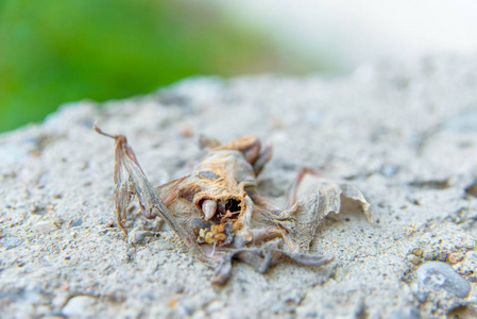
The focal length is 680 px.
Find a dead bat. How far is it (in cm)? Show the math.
Pixel: (231, 205)
Edge pixels: (116, 184), (369, 218)
Apparent size = √((369 - 116)² + (218 - 184)²) = 255 px
True size ≈ 8.3 cm
Distance from the camera = focal length · true size / apparent size = 680 · 8.3 / 255 = 22.1 cm
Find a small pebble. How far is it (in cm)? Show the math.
Pixel: (443, 279)
Edge pixels: (418, 269), (470, 290)
Apparent size = √((470 - 418)² + (290 - 269)²) = 56 px
True size ≈ 1.7 cm
Distance from the camera = focal length · true size / apparent size = 680 · 1.7 / 56 = 20.6 cm
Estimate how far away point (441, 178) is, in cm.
27.1
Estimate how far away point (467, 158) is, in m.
0.282
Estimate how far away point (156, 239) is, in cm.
22.2
